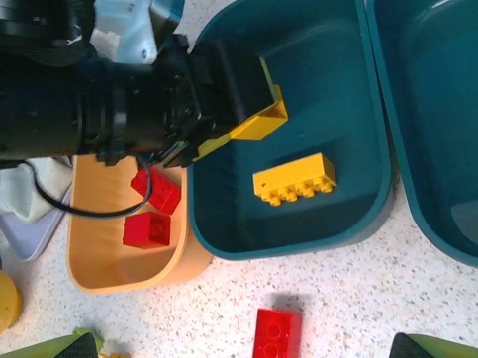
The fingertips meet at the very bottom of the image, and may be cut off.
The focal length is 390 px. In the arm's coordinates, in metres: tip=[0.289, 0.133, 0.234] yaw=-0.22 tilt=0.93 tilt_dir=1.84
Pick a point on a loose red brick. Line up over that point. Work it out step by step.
Loose red brick: at (275, 350)
Where the gripper would land: (410, 344)
Error right in the picture: about -0.097 m
Error up in the picture: about -0.003 m
Picture right, in the arm's axes = (cos(yaw), sin(yaw)) = (cos(-0.22), sin(-0.22)) = (0.976, -0.218)
Picture up, in the arm's axes = (-sin(yaw), cos(yaw)) = (0.218, 0.976)
Move = error right * picture right + error up * picture up = -0.097 * (0.976, -0.218) + (-0.003) * (0.218, 0.976) = (-0.095, 0.018) m
Target = tip + move = (0.289, 0.133) + (-0.095, 0.018) = (0.194, 0.151) m
Length of the move = sqrt((-0.095)^2 + 0.018^2) = 0.097 m
Lined up before the move (within 0.02 m)? 0.097 >= 0.02, so no
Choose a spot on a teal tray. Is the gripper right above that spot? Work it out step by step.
Teal tray: at (334, 58)
Where the gripper would land: (410, 344)
Error right in the picture: about -0.029 m
Error up in the picture: about 0.254 m
Picture right, in the arm's axes = (cos(yaw), sin(yaw)) = (cos(-0.22), sin(-0.22)) = (0.976, -0.218)
Picture up, in the arm's axes = (-sin(yaw), cos(yaw)) = (0.218, 0.976)
Move = error right * picture right + error up * picture up = -0.029 * (0.976, -0.218) + 0.254 * (0.218, 0.976) = (0.027, 0.254) m
Target = tip + move = (0.289, 0.133) + (0.027, 0.254) = (0.316, 0.387) m
Length of the move = sqrt(0.027^2 + 0.254^2) = 0.255 m
Lined up (within 0.02 m)? 0.255 >= 0.02, so no
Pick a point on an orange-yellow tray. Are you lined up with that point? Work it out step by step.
Orange-yellow tray: at (87, 256)
Where the gripper would land: (410, 344)
Error right in the picture: about -0.308 m
Error up in the picture: about 0.092 m
Picture right, in the arm's axes = (cos(yaw), sin(yaw)) = (cos(-0.22), sin(-0.22)) = (0.976, -0.218)
Picture up, in the arm's axes = (-sin(yaw), cos(yaw)) = (0.218, 0.976)
Move = error right * picture right + error up * picture up = -0.308 * (0.976, -0.218) + 0.092 * (0.218, 0.976) = (-0.281, 0.157) m
Target = tip + move = (0.289, 0.133) + (-0.281, 0.157) = (0.008, 0.290) m
Length of the move = sqrt((-0.281)^2 + 0.157^2) = 0.322 m
Lined up (within 0.02 m)? 0.322 >= 0.02, so no
